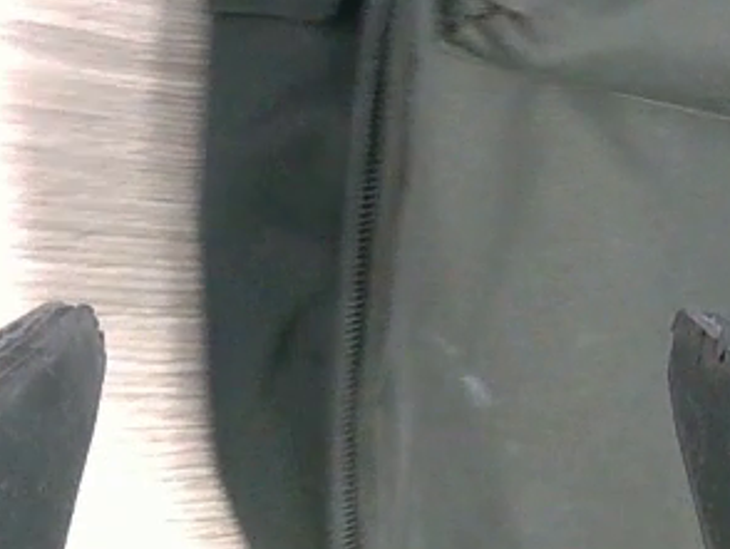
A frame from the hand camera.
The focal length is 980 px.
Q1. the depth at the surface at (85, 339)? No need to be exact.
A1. Approximately 14 centimeters.

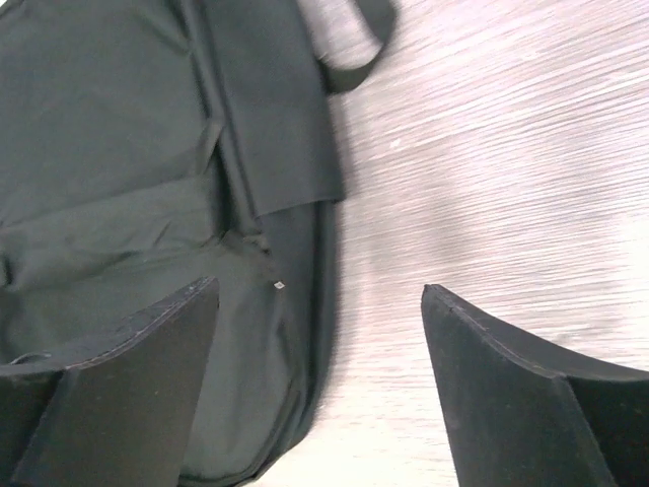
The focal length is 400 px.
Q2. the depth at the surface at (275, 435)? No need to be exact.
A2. Approximately 28 centimeters.

